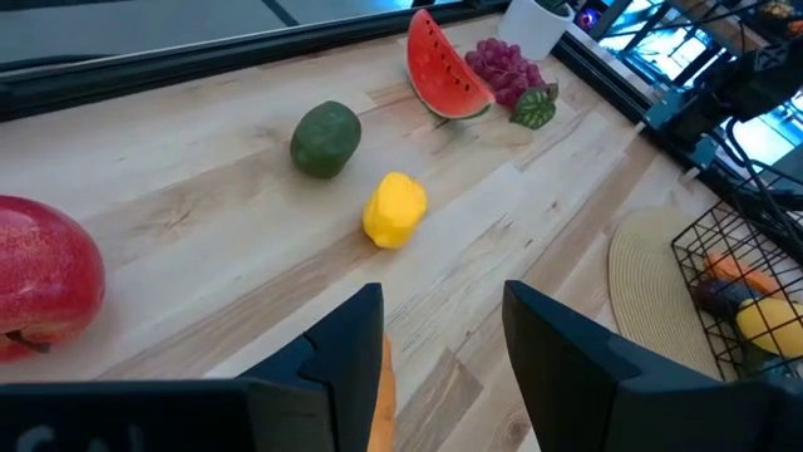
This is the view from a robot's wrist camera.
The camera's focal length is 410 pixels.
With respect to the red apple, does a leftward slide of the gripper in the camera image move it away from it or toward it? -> toward it
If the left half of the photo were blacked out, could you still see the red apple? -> no
